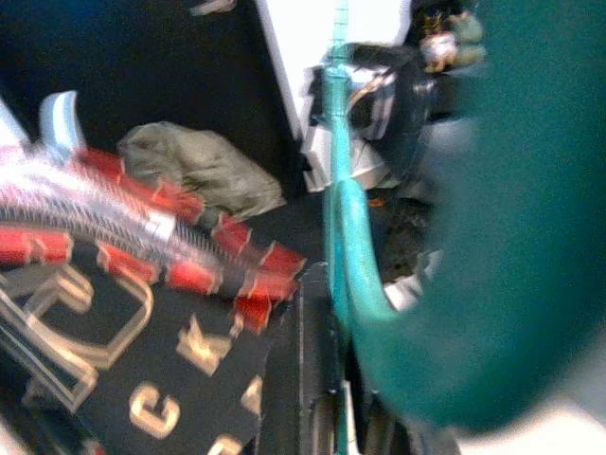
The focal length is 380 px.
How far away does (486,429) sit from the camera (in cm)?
7.4

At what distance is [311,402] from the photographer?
0.070m

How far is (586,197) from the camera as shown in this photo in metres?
0.069

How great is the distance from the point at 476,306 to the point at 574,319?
1.8 centimetres

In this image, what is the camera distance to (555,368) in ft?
0.241

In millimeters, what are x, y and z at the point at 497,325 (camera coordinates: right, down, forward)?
(36, 20, 71)

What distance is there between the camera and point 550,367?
73 millimetres

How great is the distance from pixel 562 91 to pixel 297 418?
0.075 metres

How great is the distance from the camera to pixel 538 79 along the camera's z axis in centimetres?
7.1

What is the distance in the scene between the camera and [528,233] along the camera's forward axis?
71 mm

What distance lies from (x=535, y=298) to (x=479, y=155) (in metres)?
0.029

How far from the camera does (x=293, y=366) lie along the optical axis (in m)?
0.072

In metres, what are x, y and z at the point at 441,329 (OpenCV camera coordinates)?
(0.026, 0.021, 0.073)

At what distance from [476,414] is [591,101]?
61 millimetres

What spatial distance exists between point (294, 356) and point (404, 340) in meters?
0.022

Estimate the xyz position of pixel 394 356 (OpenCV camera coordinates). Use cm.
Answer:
(1.8, 2.7, 7.5)

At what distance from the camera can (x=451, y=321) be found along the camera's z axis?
0.073 meters

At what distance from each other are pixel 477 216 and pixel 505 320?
20mm
